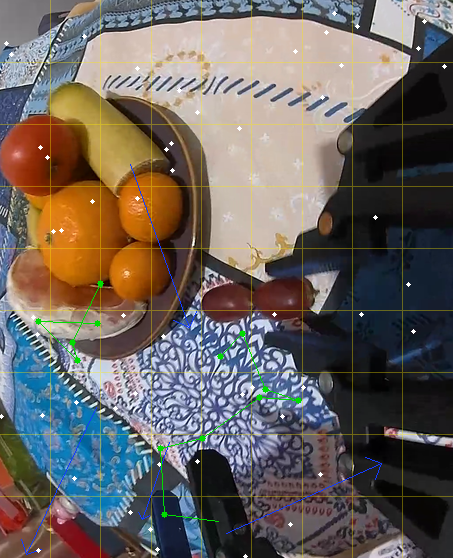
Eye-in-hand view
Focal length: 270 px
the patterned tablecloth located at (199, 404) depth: 15.9 cm
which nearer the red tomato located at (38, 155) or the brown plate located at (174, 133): The red tomato
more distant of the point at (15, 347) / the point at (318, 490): The point at (15, 347)
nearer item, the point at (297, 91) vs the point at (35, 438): The point at (297, 91)
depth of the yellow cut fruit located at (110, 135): 12.8 cm
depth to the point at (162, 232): 13.4 cm
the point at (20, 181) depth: 11.1 cm
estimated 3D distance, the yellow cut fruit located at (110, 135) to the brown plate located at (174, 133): 3.5 cm
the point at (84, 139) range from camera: 12.8 cm
